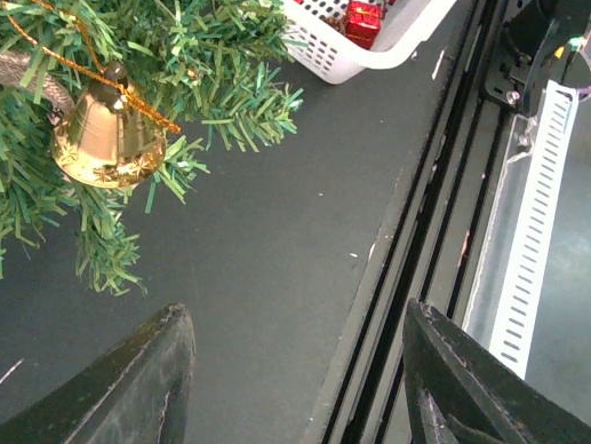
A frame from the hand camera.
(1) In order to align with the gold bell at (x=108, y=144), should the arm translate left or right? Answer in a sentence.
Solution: For alignment with the gold bell at (x=108, y=144), the direction of travel is left.
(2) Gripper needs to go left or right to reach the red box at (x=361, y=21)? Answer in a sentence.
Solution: The lateral correction needed for the red box at (x=361, y=21) is to the right.
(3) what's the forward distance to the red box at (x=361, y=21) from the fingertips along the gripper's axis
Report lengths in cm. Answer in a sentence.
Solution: Depth-wise, along the approach, the red box at (x=361, y=21) lies in front of the fingers by 39.4 cm.
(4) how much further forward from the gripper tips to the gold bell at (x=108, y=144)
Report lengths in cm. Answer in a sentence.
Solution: The approach-axis offset between the TCP and the gold bell at (x=108, y=144) is 5.7 cm.
